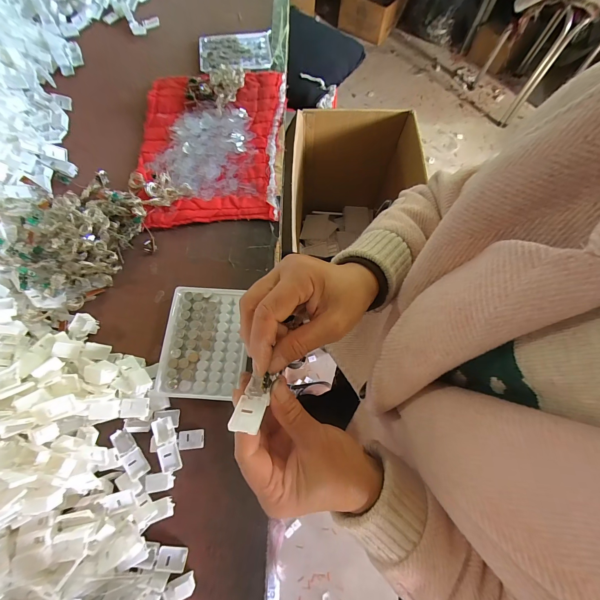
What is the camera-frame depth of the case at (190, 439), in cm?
33.1
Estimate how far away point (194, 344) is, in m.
0.341
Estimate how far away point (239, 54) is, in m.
0.542
